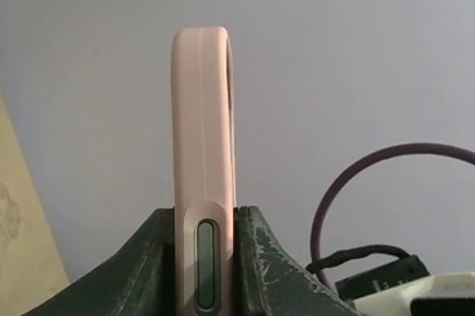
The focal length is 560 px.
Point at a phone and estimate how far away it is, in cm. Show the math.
Location: (201, 83)
Edge pixels: (175, 228), (233, 228)
Apparent size = 233 - 175 = 58 px
Actual size ≈ 1.1 cm
Distance = focal length · actual size / apparent size = 560 · 1.1 / 58 = 10.6 cm
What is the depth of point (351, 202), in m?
0.788
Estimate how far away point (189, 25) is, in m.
0.777
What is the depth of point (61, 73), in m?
0.782
